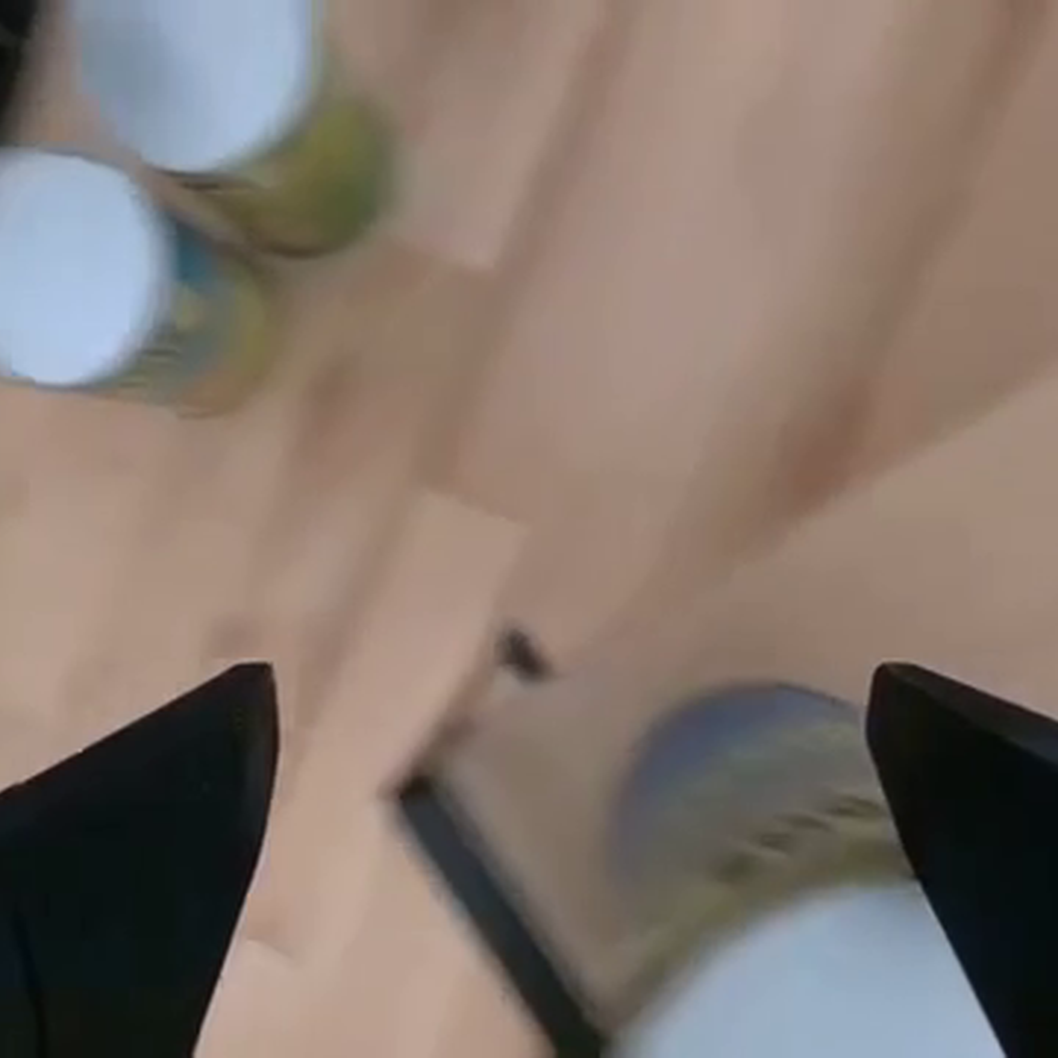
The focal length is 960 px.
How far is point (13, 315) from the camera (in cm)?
26.1
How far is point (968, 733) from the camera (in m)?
0.088
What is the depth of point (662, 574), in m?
0.345
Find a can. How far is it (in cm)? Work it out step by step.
Pixel: (98, 298)
Edge pixels: (81, 390), (120, 170)
Size in pixels = √((120 − 81)² + (390 − 170)²) = 223 px
Real size ≈ 6.0 cm
Depth = focal length × real size / size in pixels = 960 × 6.0 / 223 = 25.8 cm
